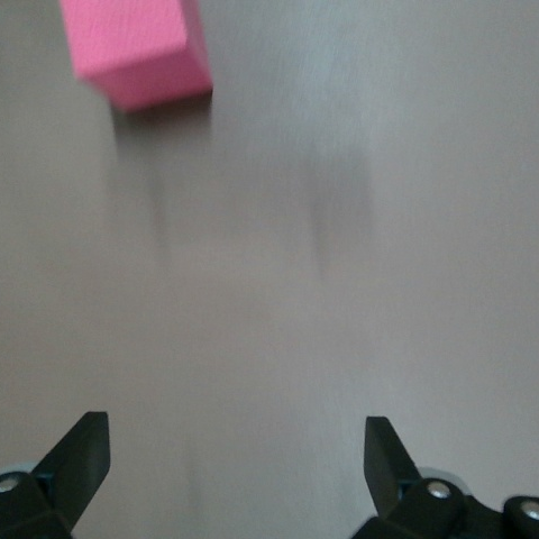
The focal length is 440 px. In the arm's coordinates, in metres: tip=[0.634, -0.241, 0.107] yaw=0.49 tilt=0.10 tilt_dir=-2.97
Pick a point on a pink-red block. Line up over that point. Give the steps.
Pink-red block: at (133, 49)
Spot straight below the gripper: (265, 362)
Error right in the picture ≈ -0.056 m
Error up in the picture ≈ 0.171 m
Picture right, in the arm's axes = (cos(yaw), sin(yaw)) = (cos(0.49), sin(0.49)) = (0.882, 0.471)
Picture up, in the arm's axes = (-sin(yaw), cos(yaw)) = (-0.471, 0.882)
Move = error right × picture right + error up × picture up = -0.056 × (0.882, 0.471) + 0.171 × (-0.471, 0.882) = (-0.130, 0.124) m
Goal = tip + move = (0.634, -0.241) + (-0.130, 0.124) = (0.504, -0.117) m
Distance to move = √((-0.130)² + 0.124²) = 0.180 m
Already lined up (within 0.02 m)? 0.180 ≥ 0.02, so no
